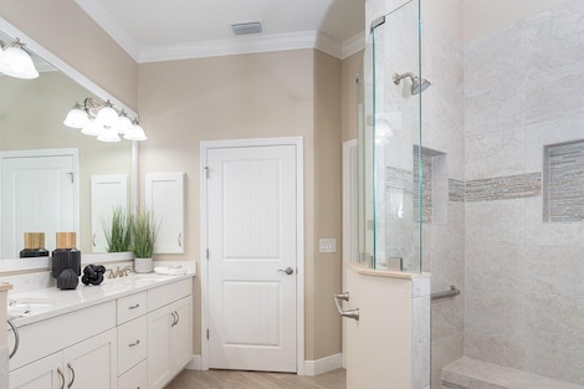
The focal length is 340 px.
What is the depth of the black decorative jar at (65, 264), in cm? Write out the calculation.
Opposite edges: (66, 231), (65, 290)
Real size ≈ 36.3 cm
Size in the image = √((66 - 65)² + (290 - 231)²) = 59 px
Distance = focal length × real size / size in the image = 340 × 36.3 / 59 = 209.2 cm
